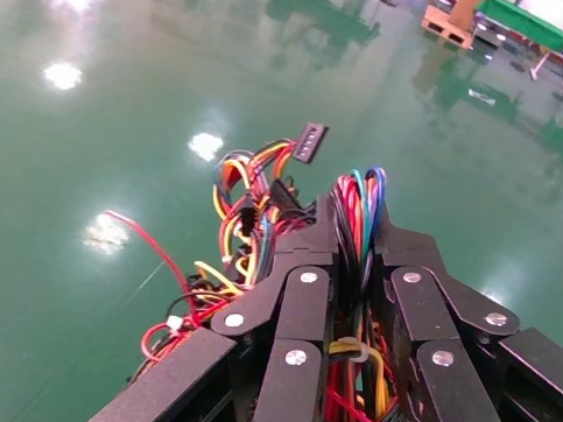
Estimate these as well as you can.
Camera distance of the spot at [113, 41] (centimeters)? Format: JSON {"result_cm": 250.5}
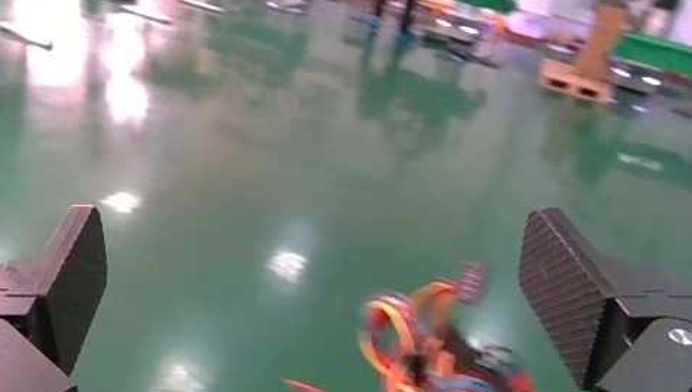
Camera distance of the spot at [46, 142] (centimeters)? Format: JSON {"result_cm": 259.0}
